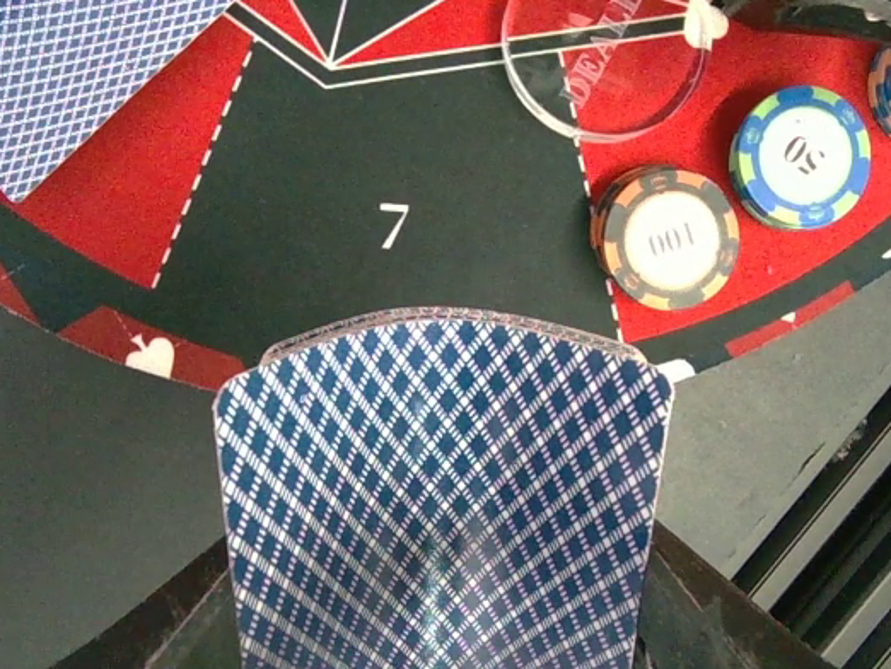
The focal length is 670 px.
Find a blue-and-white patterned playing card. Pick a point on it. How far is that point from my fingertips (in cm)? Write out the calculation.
Where the fingertips would meet: pixel (453, 549), depth ≈ 9.6 cm
Blue-and-white patterned playing card: pixel (441, 471), depth ≈ 8.0 cm
Ahead = object depth - fingertip depth = 8.0 - 9.6 = -1.6 cm
Right of the fingertips ≈ -0.2 cm
Down from the fingertips ≈ -1.5 cm
Straight-line distance = √(ahead² + right² + down²) = √((-1.6)² + (-0.2)² + (-1.5)²) = 2.2 cm
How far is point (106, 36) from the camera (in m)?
0.184
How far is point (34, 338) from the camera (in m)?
0.193
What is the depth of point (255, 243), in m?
0.194
